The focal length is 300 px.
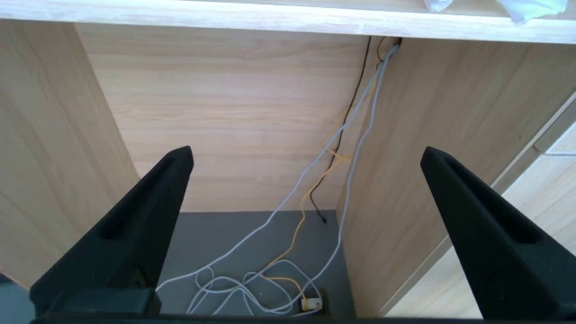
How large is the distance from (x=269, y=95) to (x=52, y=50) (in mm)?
469

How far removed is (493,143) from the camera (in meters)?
0.421

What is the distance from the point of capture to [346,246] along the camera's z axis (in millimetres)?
1055

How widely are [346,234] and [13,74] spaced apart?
955mm

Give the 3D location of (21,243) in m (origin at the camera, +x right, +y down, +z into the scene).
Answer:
(-0.467, 0.122, 0.536)

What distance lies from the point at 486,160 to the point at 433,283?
0.317 metres

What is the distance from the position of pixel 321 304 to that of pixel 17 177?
85.4cm

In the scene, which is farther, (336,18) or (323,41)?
(323,41)

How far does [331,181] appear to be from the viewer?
1061 millimetres

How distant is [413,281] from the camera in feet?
2.088

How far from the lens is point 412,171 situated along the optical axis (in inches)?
24.72

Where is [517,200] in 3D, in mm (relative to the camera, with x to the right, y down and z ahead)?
(332, 38, 426)

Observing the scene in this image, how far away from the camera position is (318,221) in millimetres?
1154

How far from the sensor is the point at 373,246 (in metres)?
0.840

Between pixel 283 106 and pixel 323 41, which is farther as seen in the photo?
pixel 283 106

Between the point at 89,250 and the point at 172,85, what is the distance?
0.767 meters

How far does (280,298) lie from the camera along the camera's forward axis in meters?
0.992

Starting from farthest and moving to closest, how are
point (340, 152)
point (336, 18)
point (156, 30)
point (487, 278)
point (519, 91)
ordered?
point (340, 152), point (156, 30), point (519, 91), point (336, 18), point (487, 278)

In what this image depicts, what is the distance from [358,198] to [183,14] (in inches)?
31.28

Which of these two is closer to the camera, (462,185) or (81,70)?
(462,185)

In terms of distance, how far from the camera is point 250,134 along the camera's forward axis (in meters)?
0.897

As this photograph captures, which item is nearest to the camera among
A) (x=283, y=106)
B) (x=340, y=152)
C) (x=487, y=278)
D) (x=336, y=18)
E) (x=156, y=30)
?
(x=487, y=278)

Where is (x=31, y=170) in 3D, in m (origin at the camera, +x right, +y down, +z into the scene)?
(-0.464, -0.007, 0.551)
